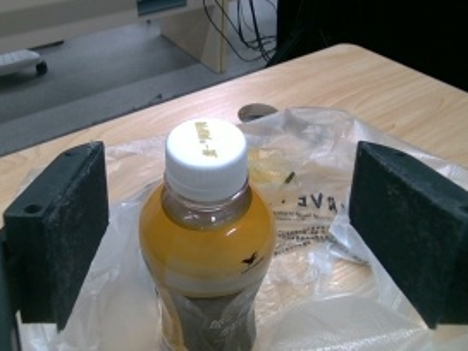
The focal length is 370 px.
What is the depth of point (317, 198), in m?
0.318
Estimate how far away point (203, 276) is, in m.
0.142
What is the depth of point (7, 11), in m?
1.196
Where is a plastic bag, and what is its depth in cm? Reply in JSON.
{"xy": [332, 305], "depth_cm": 24.1}
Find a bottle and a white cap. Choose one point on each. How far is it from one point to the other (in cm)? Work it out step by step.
Bottle: at (205, 222), depth: about 13.9 cm
White cap: at (205, 141), depth: about 13.5 cm
Gap in the image plane: about 3.0 cm
Depth gap = 13.9 - 13.5 = 0.4 cm
Straight-line distance = sqrt(gap in the image plane^2 + depth gap^2) = sqrt(3.0^2 + 0.4^2) = 3.0 cm
